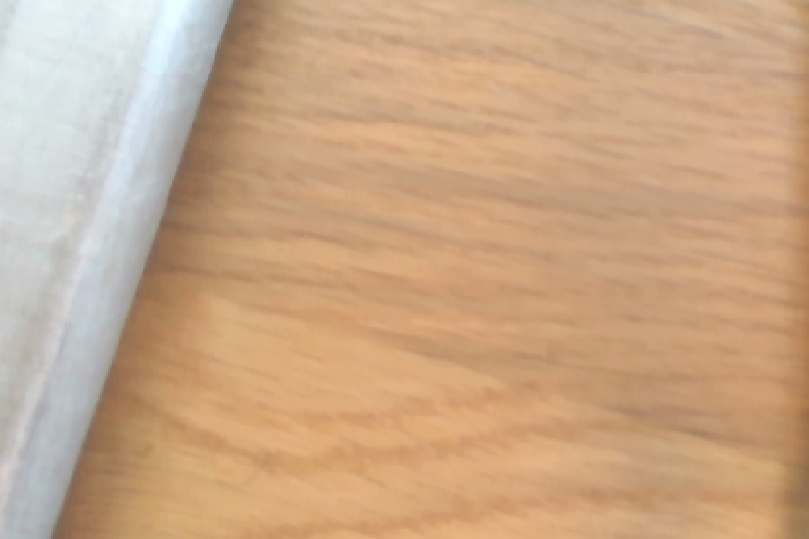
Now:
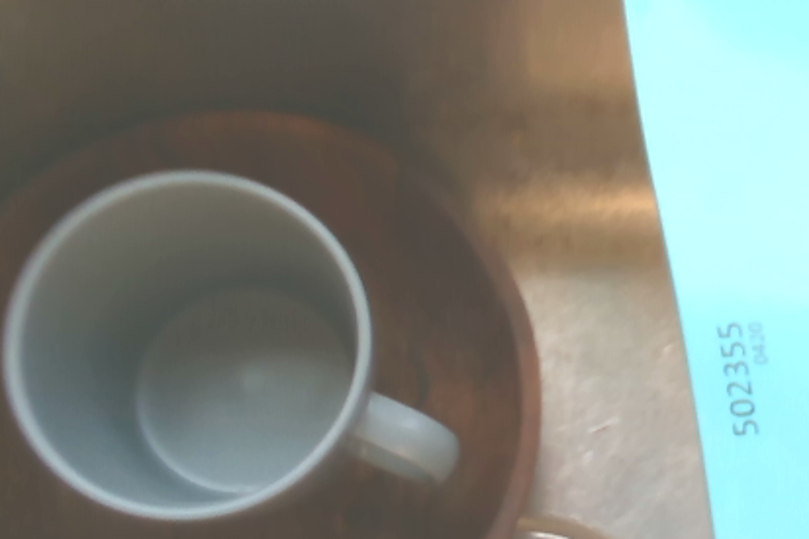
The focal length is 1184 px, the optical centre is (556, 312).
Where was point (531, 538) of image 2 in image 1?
out of view
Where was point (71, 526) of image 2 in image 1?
out of view
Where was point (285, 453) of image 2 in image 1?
out of view
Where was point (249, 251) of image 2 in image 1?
out of view
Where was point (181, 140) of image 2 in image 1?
out of view
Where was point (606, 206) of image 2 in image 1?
out of view
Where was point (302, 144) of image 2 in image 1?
out of view
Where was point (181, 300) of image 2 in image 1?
out of view
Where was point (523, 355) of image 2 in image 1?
out of view
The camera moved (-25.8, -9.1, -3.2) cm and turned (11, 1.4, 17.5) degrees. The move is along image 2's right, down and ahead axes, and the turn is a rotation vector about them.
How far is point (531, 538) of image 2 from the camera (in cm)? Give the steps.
Match in image 1: out of view, so can't triangulate
Depth ≈ 39.4 cm
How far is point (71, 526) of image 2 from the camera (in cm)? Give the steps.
Match in image 1: out of view, so can't triangulate
Depth ≈ 36.0 cm
